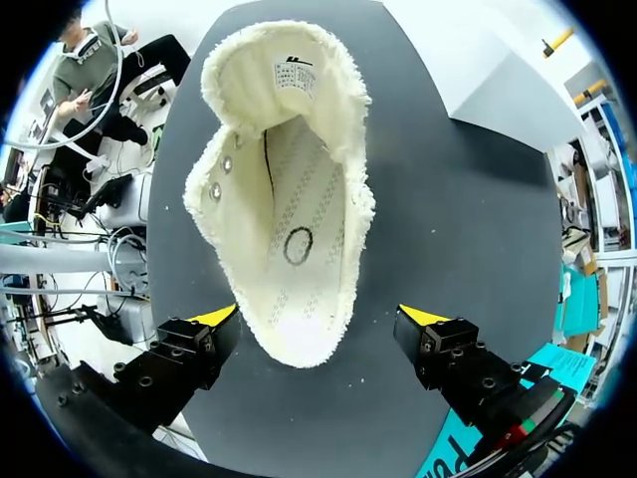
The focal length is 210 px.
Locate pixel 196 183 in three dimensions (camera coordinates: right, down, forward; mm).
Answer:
(-57, -24, 82)

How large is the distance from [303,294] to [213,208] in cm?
10.4

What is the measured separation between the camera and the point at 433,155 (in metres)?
0.19

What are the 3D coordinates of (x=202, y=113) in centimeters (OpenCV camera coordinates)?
(-14.3, -15.1, 19.4)

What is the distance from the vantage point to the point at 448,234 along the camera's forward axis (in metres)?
0.19

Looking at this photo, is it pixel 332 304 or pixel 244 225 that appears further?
pixel 332 304

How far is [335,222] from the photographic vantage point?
0.573 ft

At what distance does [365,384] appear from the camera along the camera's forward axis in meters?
0.17

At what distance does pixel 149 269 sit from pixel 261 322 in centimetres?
16.0

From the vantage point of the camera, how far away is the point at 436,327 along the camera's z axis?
73 millimetres

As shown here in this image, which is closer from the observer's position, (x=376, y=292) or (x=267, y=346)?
(x=267, y=346)

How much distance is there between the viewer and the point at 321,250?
0.17 metres

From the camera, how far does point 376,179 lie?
19.0 cm

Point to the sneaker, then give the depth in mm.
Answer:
(289, 219), 174 mm

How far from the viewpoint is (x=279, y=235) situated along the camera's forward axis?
173mm

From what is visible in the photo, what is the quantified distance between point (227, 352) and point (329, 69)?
0.14 meters

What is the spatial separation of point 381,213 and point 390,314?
95 mm

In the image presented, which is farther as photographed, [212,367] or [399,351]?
[399,351]
